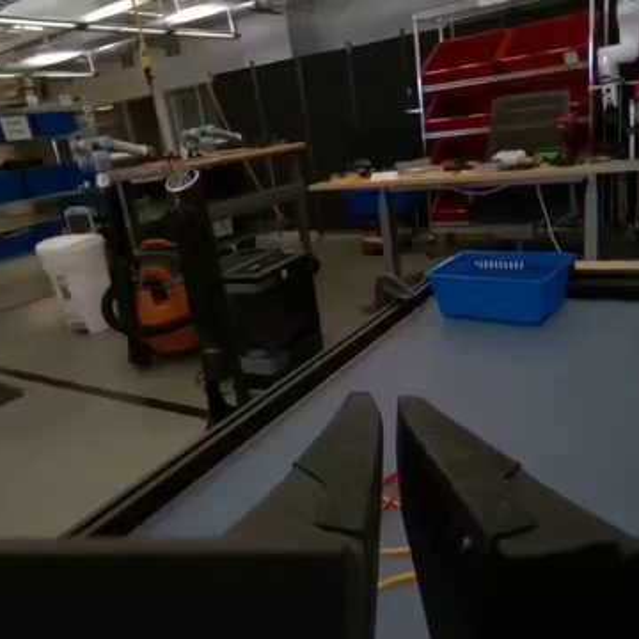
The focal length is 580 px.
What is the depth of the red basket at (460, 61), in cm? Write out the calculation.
True span ~ 48.0 cm
Edges: (424, 65), (496, 53)
Span in pixels = sqrt((496 - 424)**2 + (65 - 53)**2) = 73 px
Depth = focal length * true span / span in pixels = 580 * 48.0 / 73 = 381.4 cm
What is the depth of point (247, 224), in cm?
471.2
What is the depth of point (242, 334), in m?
2.541
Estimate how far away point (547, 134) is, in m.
3.195
